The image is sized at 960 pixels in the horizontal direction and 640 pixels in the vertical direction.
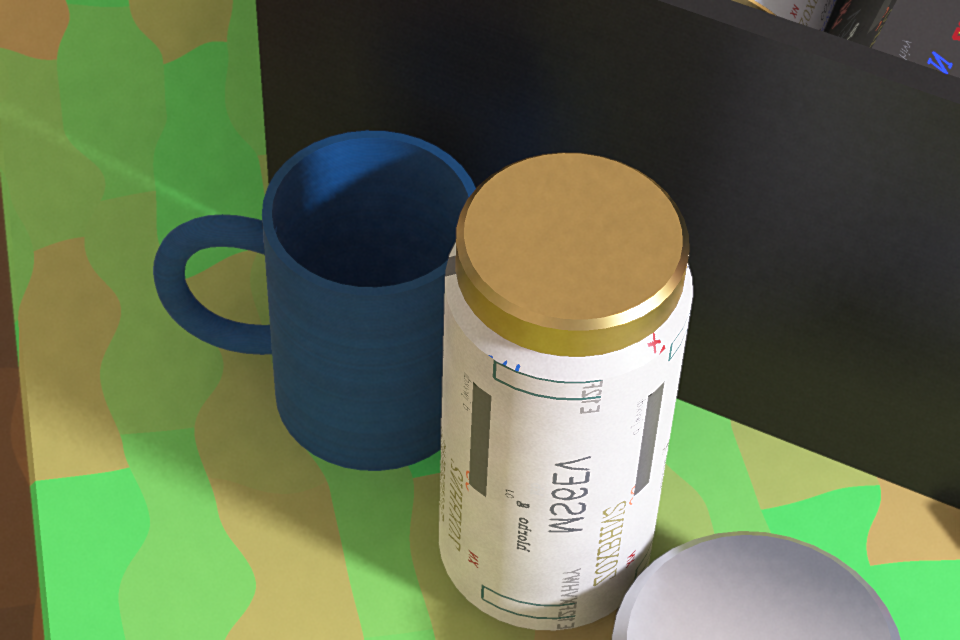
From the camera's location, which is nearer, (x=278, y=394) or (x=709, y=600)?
(x=709, y=600)

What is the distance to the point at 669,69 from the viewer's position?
0.628 m

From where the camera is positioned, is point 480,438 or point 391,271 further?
point 391,271

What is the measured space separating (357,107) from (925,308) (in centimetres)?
18.7

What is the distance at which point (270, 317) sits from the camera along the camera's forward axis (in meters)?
0.693

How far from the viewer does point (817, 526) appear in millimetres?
708

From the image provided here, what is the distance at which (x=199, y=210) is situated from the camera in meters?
0.783

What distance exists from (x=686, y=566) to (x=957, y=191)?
0.136 metres

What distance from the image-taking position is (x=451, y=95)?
0.678m

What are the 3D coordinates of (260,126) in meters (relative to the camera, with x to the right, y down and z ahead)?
(-0.080, -0.070, 0.809)

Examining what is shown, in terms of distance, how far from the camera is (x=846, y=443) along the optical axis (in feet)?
2.345

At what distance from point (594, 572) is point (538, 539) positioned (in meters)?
0.027

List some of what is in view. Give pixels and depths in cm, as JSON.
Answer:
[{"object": "jar", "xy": [559, 386], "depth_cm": 57.8}]

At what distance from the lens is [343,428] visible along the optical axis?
700 mm

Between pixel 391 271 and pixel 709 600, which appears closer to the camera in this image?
pixel 709 600

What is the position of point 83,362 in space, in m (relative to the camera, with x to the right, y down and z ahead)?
(-0.132, 0.014, 0.740)

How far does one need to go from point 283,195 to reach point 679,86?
129 mm

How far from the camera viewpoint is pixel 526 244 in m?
0.578
